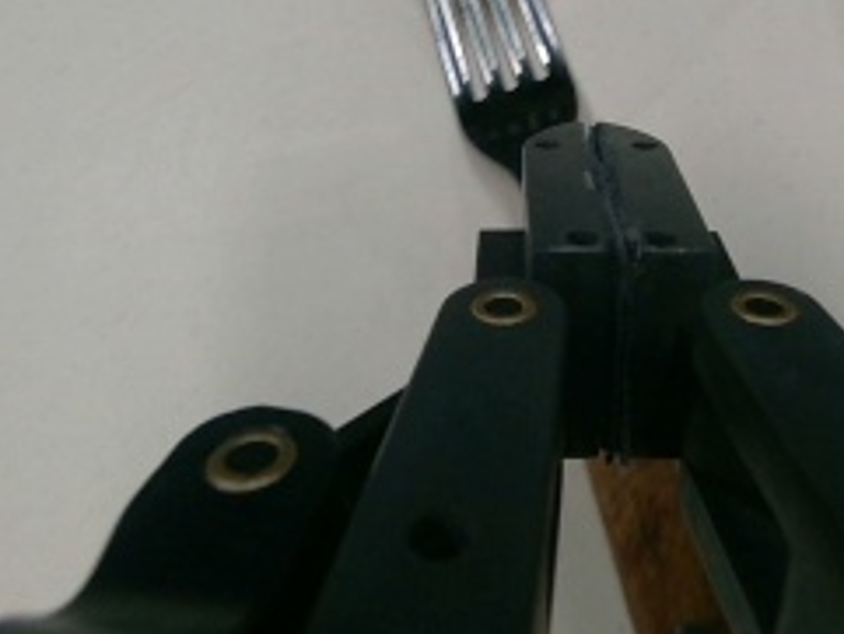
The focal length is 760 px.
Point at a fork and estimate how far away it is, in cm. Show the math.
Location: (506, 71)
Endpoints: (438, 57), (551, 19)
Size in the image = √((551 - 438)² + (57 - 19)²) = 119 px
Real size ≈ 2.5 cm
Distance = focal length × real size / size in the image = 760 × 2.5 / 119 = 16.0 cm
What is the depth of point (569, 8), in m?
0.161
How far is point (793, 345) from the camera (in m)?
0.071
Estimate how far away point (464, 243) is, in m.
0.144
